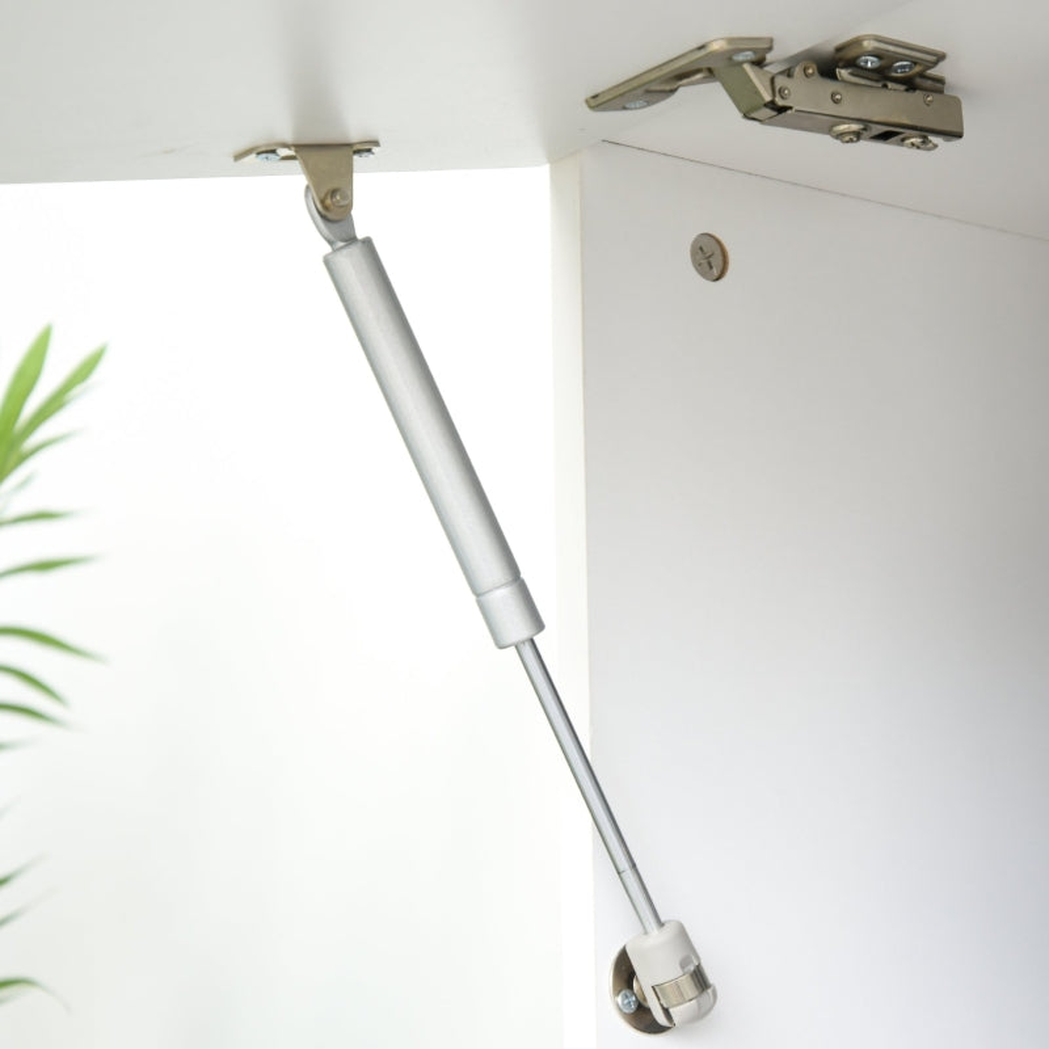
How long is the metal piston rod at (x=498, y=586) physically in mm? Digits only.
279
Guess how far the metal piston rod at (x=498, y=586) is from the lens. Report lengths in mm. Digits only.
585
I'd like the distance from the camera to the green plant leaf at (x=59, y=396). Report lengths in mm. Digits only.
825
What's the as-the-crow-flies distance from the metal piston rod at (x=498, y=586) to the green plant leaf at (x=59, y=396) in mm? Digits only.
310
